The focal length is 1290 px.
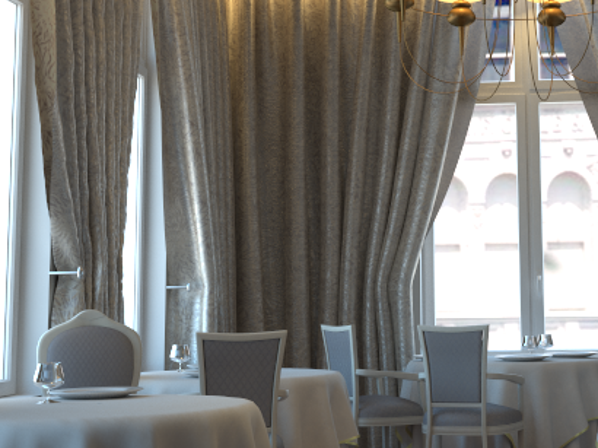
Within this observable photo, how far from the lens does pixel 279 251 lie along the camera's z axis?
11.2 metres

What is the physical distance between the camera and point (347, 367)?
9.21m

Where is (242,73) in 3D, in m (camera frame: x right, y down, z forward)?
(-0.48, -1.28, 11.07)

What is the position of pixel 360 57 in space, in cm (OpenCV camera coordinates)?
(52, -141, 1091)

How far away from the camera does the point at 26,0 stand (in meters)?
7.64

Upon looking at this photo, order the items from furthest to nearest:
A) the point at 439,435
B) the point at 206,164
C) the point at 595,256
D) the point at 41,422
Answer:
the point at 595,256
the point at 206,164
the point at 439,435
the point at 41,422

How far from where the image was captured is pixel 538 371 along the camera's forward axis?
352 inches

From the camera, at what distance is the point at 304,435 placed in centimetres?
764

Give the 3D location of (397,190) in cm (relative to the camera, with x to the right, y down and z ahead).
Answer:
(82, -28, 1072)

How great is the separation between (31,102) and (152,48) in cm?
253

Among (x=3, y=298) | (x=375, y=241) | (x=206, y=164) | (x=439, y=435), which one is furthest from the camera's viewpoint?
(x=375, y=241)

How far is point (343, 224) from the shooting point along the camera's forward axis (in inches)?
426

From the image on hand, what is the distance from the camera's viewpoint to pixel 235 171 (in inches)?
434

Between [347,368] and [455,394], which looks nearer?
[455,394]

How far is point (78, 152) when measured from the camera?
7550mm

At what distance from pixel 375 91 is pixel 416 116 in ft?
1.59

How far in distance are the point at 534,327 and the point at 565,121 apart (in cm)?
699

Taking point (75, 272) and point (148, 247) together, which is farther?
point (148, 247)

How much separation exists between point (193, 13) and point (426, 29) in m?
2.17

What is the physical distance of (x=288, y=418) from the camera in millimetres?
7514

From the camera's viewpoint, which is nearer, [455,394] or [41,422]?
[41,422]

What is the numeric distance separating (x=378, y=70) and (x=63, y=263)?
14.1 feet

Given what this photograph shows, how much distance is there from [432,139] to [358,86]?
0.79 m
